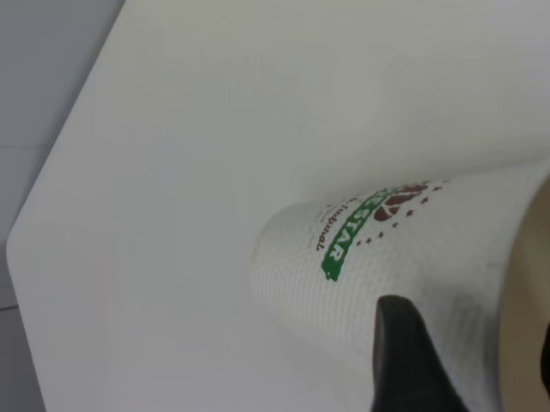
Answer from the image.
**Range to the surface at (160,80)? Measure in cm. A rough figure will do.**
Somewhere near 38cm.

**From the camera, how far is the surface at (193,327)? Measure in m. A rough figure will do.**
It's about 0.38m away.

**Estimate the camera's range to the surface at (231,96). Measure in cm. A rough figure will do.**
Close to 33cm.

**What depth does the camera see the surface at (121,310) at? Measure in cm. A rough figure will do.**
46cm from the camera.

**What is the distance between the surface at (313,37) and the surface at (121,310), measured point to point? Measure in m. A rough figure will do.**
That's roughly 0.30m.

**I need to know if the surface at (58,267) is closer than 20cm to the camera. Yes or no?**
no

